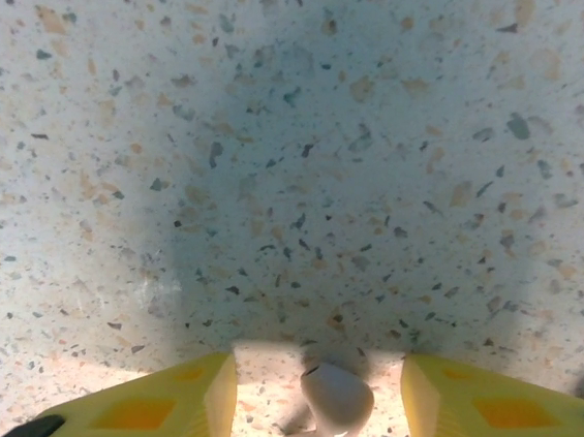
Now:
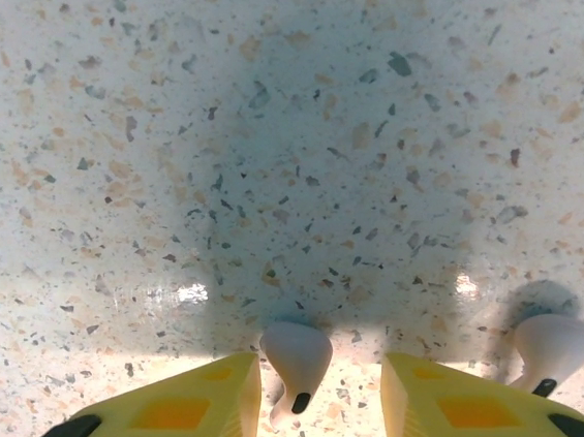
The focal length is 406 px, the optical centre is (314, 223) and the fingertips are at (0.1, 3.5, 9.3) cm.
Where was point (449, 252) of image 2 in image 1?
[527, 319]
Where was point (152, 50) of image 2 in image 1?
[254, 76]
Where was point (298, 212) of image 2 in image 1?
[379, 261]
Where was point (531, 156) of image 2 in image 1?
out of view
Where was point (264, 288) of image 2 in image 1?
[327, 331]
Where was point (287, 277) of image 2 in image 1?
[354, 323]
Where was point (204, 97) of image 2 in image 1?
[301, 133]
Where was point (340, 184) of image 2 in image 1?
[429, 239]
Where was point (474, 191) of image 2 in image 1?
[568, 263]
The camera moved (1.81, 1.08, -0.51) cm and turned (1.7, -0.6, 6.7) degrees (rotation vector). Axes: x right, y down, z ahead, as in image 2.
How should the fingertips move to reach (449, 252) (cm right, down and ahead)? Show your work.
In image 1: (527, 319)
Lens distortion: small
With the camera's turn undone = (527, 319) rotated by (-1.7, 0.6, -6.7) degrees = (544, 306)
Parallax in x = 544 - 449 = 95 px
Pixels from centre = 544 - 314 = 230 px
Depth = (focal length * move right - pixels from centre * move ahead) / parallax = (406 * 1.81 - 230 * (-0.51)) / 95 = (734.86 - (-117.3)) / 95 = 852.16 / 95 = 9.0 cm
Right of the camera = (x - centre x) * depth / focal length = (449 - 314) * 9.0 / 406 = 3.0 cm
Down from the camera = (y - centre y) * depth / focal length = (252 - 223) * 9.0 / 406 = 0.6 cm
Offset = (right, down, depth) - fingertips = (3.0, 0.6, 9.0) - (0.1, 3.5, 9.3) = (2.9, -2.9, -0.3) cm
Between the fingers? no
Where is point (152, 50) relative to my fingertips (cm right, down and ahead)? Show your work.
In image 1: (254, 76)
Lens distortion: small
With the camera's turn undone = (254, 76) rotated by (-1.7, 0.6, -6.7) degrees = (243, 97)
Parallax in x = 243 - 152 = 91 px
Pixels from centre = 243 - 314 = -71 px
Depth = (focal length * move right - pixels from centre * move ahead) / parallax = (406 * 1.81 - (-71) * (-0.51)) / 91 = (734.86 - 36.21) / 91 = 698.65 / 91 = 7.7 cm
Right of the camera = (x - centre x) * depth / focal length = (152 - 314) * 7.7 / 406 = -3.1 cm
Down from the camera = (y - centre y) * depth / focal length = (50 - 223) * 7.7 / 406 = -3.3 cm
Offset = (right, down, depth) - fingertips = (-3.1, -3.3, 7.7) - (0.1, 3.5, 9.3) = (-3.2, -6.8, -1.6) cm
Between the fingers? no
